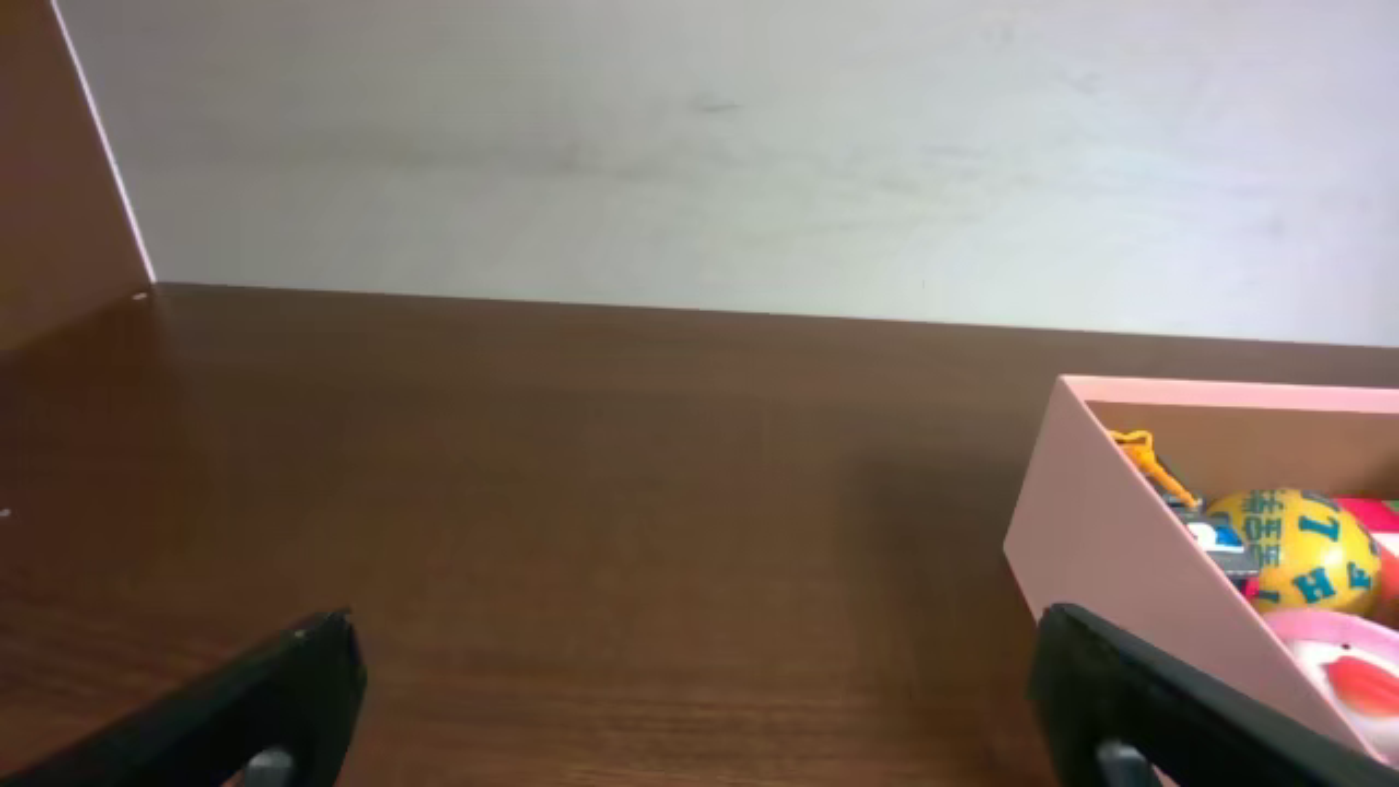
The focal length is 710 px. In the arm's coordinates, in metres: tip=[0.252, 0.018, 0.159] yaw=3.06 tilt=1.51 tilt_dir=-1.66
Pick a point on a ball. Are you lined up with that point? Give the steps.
Ball: pixel (1314, 547)
Going straight down, the gripper lands: below the image
Error right in the image ≈ 0.252 m
Error up in the image ≈ 0.152 m
Image right, in the arm's axes = (cos(yaw), sin(yaw)) = (cos(3.06), sin(3.06)) = (-0.997, 0.082)
Image up, in the arm's axes = (-sin(yaw), cos(yaw)) = (-0.082, -0.997)
Move = error right · image right + error up · image up = 0.252 · (-0.997, 0.082) + 0.152 · (-0.082, -0.997) = (-0.264, -0.131) m
Target = tip + move = (0.252, 0.018) + (-0.264, -0.131) = (-0.012, -0.113) m
Distance to move = √((-0.264)² + (-0.131)²) = 0.295 m
Lined up (within 0.02 m)? 0.295 ≥ 0.02, so no
